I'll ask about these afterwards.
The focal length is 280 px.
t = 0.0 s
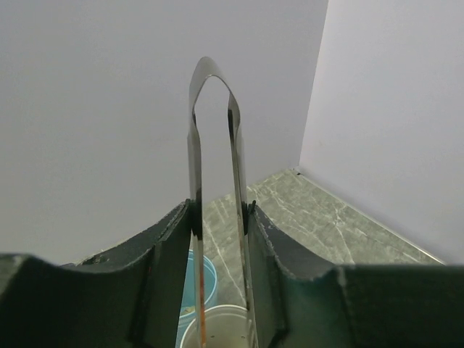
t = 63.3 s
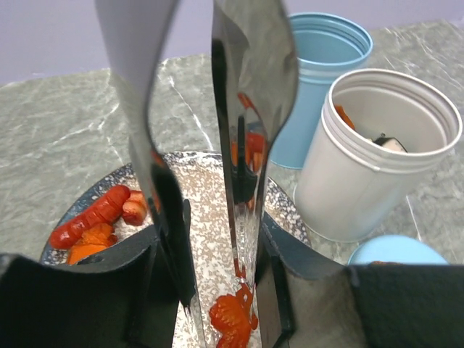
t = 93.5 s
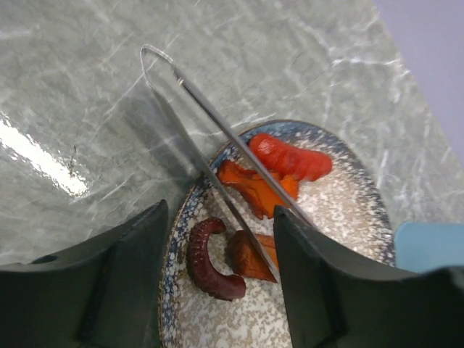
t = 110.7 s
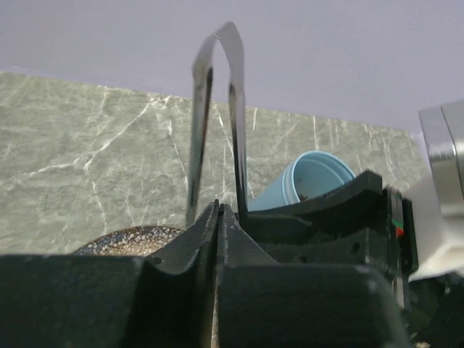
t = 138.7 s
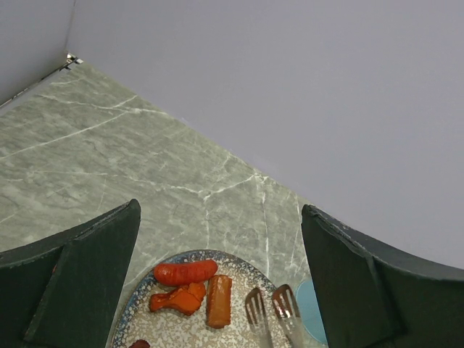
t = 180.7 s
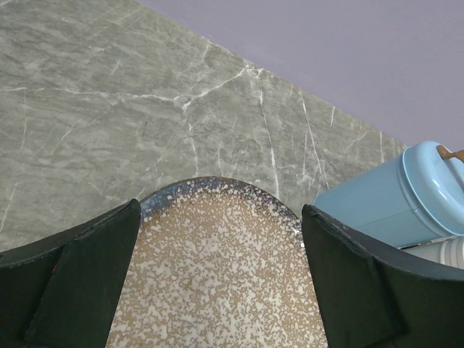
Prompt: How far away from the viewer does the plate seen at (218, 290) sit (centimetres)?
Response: 28.3 centimetres.

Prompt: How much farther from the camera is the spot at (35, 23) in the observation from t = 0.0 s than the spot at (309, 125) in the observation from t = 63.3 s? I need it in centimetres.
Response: 5.9 centimetres.

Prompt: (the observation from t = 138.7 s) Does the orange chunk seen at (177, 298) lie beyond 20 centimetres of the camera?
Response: Yes.

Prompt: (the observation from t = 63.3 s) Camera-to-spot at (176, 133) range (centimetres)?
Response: 41.6 centimetres.

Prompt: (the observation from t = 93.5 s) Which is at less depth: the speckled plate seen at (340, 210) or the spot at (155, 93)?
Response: The spot at (155, 93).

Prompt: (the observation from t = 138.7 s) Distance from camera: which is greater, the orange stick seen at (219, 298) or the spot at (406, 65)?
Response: The spot at (406, 65).

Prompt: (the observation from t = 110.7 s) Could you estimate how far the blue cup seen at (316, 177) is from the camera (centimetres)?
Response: 39.8 centimetres.

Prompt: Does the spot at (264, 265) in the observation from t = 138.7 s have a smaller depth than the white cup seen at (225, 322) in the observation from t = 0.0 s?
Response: No.

